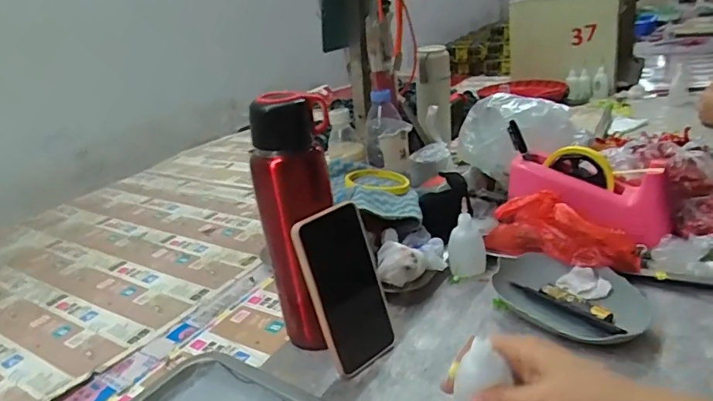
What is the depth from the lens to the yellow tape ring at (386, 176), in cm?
74.2
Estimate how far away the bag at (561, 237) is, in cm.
60.0
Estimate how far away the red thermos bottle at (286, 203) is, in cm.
52.7
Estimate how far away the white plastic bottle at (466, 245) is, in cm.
63.9
